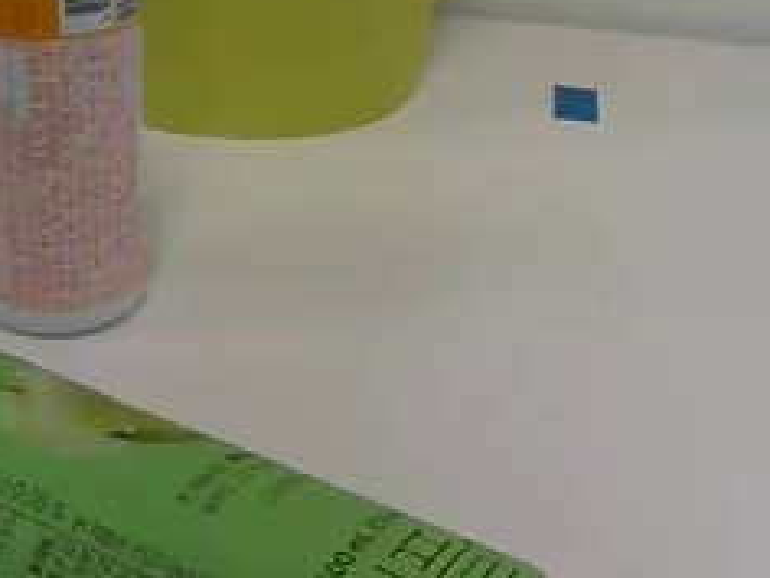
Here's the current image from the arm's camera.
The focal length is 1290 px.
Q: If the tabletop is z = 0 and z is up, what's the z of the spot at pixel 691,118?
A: Approx. 0cm.
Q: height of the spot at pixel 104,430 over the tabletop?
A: Approx. 6cm.
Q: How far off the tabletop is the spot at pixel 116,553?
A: Approx. 6cm.
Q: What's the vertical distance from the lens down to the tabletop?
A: Approx. 20cm.
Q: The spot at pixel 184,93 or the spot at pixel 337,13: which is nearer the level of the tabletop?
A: The spot at pixel 184,93.
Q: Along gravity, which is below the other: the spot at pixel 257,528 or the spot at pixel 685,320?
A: The spot at pixel 685,320.
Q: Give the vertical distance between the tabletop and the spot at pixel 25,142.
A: Approx. 6cm.
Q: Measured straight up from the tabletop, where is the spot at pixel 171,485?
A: Approx. 6cm.
